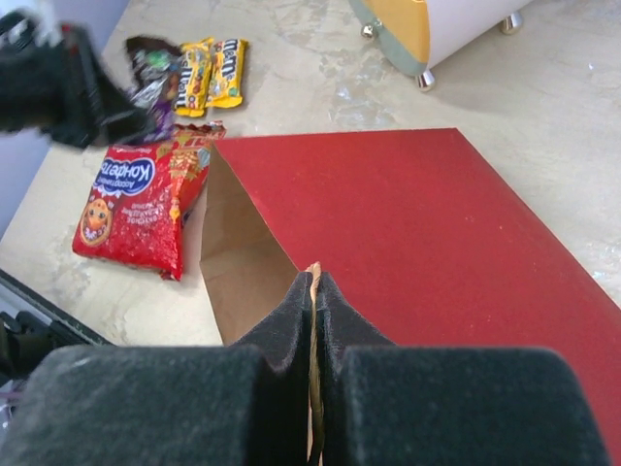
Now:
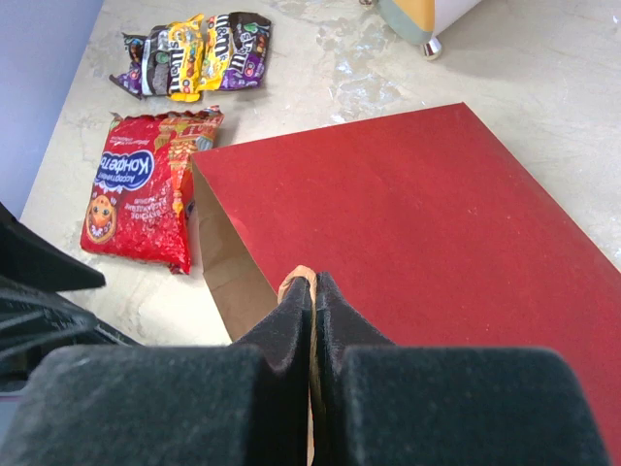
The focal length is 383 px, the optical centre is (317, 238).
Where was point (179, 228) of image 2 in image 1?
[173, 234]
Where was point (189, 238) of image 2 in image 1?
[183, 245]
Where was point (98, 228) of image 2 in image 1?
[92, 231]
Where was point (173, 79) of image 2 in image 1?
[179, 94]
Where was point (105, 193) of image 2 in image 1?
[103, 197]
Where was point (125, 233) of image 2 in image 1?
[119, 237]
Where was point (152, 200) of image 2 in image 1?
[150, 206]
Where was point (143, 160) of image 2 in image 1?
[144, 167]
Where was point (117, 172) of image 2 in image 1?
[117, 177]
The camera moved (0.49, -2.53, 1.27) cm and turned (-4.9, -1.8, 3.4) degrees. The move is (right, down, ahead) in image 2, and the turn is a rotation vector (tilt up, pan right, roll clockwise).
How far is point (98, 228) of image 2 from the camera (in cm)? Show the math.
In image 1: (92, 231)
Lens distortion: small
Corrected for the turn = (92, 231) rotated by (4.9, 1.8, -3.4) degrees = (106, 211)
Shift in y = 211 - 228 = -17 px
Pixels from centre = 211 - 238 = -27 px
Depth = (focal length * move down - pixels from centre * move ahead) / shift = (383 * (-2.53) - (-27) * 1.27) / (-17) = (-968.99 - (-34.29)) / (-17) = -934.7 / (-17) = 55.0 cm
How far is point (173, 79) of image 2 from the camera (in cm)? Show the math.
In image 1: (179, 94)
Lens distortion: small
Corrected for the turn = (179, 94) rotated by (4.9, 1.8, -3.4) degrees = (178, 66)
Shift in y = 66 - 79 = -13 px
Pixels from centre = 66 - 238 = -172 px
Depth = (focal length * move down - pixels from centre * move ahead) / shift = (383 * (-2.53) - (-172) * 1.27) / (-13) = (-968.99 - (-218.44)) / (-13) = -750.55 / (-13) = 57.7 cm
